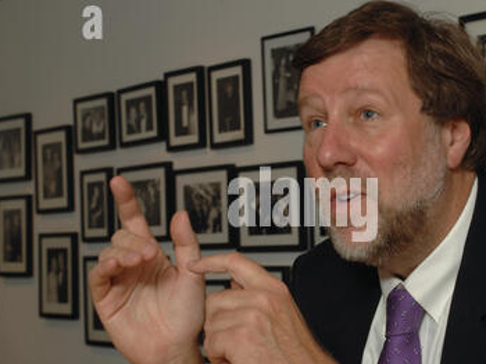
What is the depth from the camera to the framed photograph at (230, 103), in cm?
274.0
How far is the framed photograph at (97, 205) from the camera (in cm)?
326.6
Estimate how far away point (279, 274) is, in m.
2.572
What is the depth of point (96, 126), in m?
3.277
